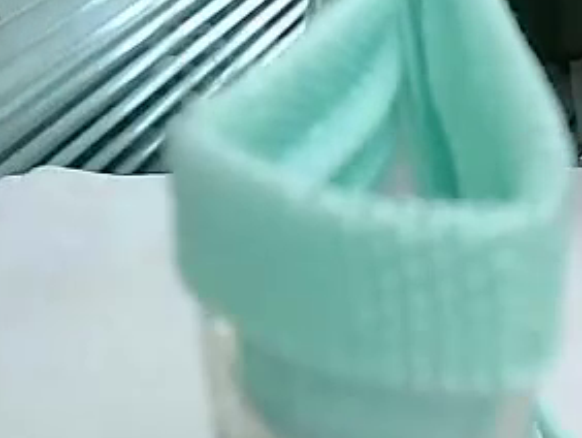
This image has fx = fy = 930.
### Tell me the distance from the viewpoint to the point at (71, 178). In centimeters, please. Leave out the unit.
64.7

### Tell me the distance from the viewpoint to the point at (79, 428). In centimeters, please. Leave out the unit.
41.9

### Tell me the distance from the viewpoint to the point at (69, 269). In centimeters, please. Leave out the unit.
54.2

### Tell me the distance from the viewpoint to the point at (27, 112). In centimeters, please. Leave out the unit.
80.4

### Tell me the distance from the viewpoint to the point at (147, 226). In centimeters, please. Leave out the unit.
56.4

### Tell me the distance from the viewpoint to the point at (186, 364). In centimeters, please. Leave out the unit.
43.9

